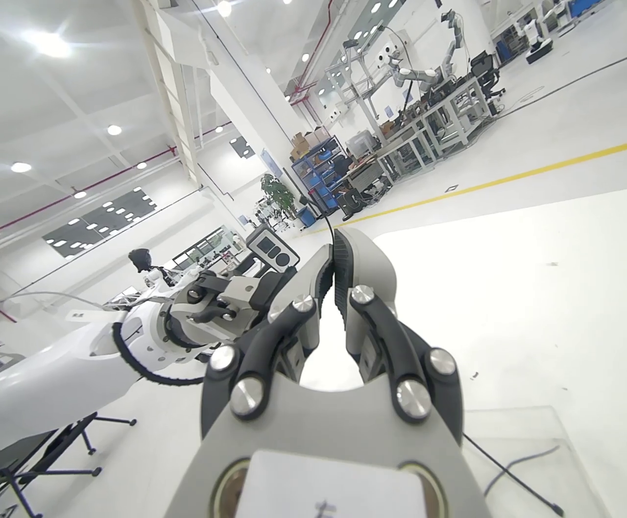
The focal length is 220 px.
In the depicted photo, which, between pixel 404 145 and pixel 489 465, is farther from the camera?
pixel 404 145

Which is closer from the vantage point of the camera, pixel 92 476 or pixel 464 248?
pixel 464 248

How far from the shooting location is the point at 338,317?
1.764 ft

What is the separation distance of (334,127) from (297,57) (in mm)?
1890

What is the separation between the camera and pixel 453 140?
133.39 inches

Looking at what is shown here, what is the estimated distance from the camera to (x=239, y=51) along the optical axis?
3867 mm

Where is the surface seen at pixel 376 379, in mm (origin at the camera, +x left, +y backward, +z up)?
(-13, -64, -40)

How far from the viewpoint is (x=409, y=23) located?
15.209 ft

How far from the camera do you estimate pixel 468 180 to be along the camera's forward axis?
94.88 inches

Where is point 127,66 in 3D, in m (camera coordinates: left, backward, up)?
(3.664, -3.901, 3.146)

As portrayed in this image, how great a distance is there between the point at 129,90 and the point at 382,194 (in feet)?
17.415

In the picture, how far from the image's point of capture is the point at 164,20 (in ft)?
9.801

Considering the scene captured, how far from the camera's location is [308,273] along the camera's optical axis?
0.104 metres

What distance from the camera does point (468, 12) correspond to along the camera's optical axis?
14.012ft

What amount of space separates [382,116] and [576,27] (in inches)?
163.13

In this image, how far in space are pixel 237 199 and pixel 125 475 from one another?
18.635 ft

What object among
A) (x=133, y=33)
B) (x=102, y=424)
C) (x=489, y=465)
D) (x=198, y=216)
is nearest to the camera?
(x=489, y=465)
